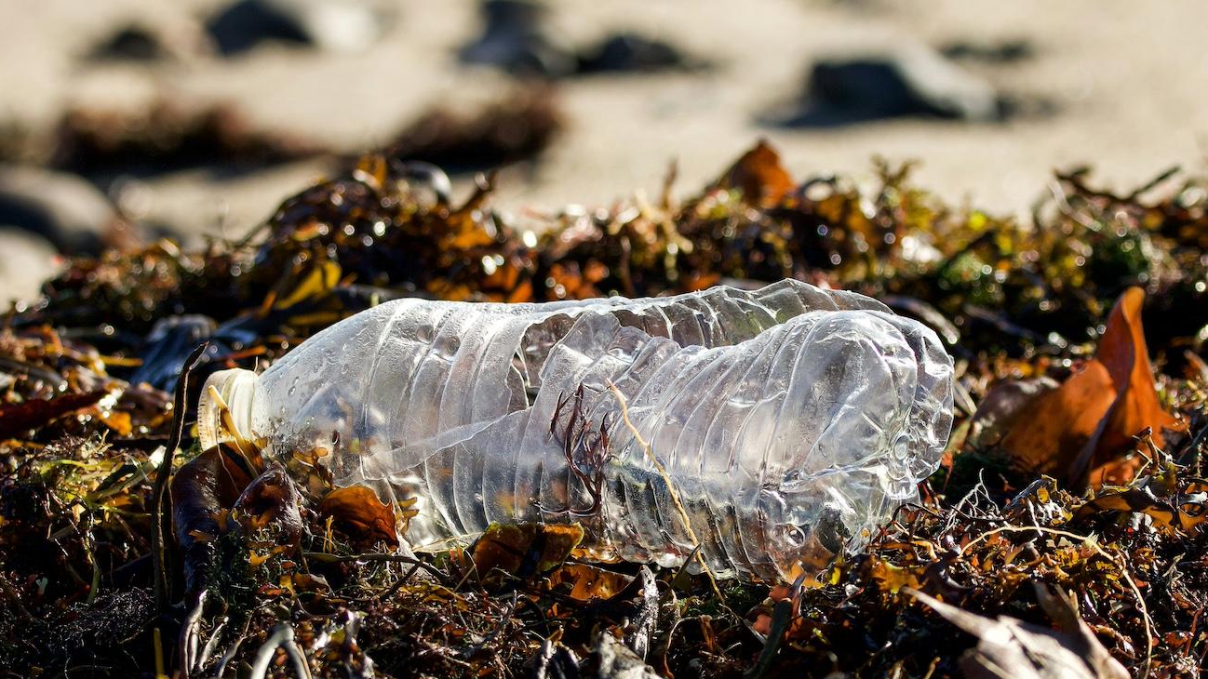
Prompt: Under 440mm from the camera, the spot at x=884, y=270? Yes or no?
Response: no

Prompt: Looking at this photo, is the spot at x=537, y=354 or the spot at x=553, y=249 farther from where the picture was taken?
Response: The spot at x=553, y=249, I'd say.

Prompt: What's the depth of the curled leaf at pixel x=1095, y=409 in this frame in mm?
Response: I'd say 544mm.

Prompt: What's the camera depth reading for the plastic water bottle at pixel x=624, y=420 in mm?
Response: That's 515mm.

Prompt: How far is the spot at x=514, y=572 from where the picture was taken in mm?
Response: Around 498mm.

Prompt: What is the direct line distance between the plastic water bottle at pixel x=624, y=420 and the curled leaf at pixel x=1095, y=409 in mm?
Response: Looks like 139mm.

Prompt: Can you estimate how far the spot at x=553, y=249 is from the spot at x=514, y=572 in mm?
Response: roughly 223mm

